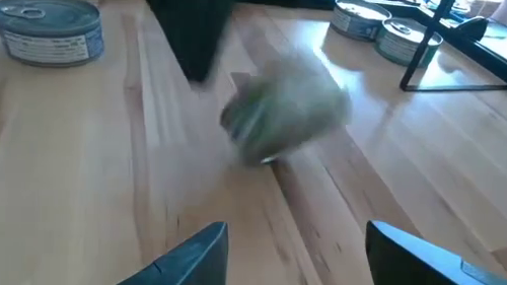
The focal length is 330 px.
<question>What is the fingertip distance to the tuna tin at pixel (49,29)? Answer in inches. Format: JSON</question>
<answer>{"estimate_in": 11.7}</answer>
